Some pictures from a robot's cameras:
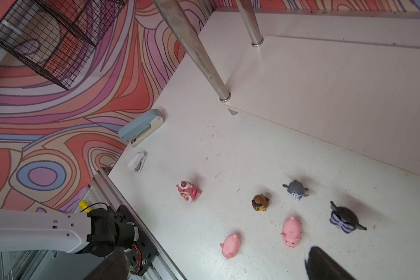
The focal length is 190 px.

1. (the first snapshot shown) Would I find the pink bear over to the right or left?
right
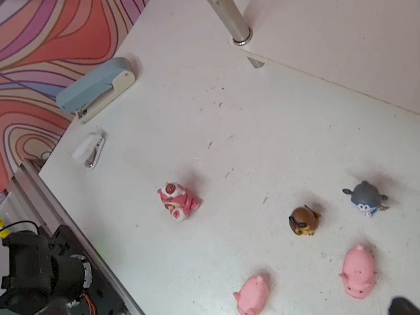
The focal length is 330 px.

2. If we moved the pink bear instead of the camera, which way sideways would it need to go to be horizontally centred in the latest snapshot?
left
